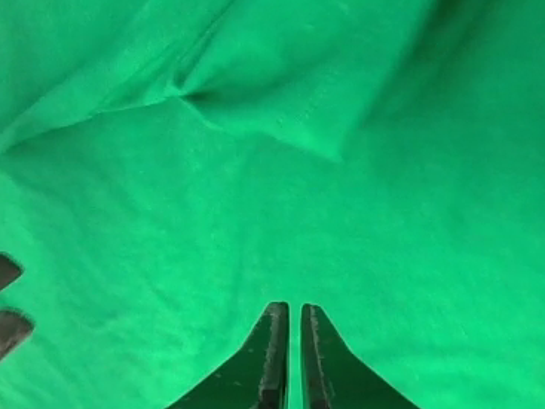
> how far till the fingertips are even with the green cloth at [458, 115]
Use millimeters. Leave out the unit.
53
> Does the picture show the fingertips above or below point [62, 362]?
above
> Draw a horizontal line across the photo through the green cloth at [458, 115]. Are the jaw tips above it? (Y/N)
N
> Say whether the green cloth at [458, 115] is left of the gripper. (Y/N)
N
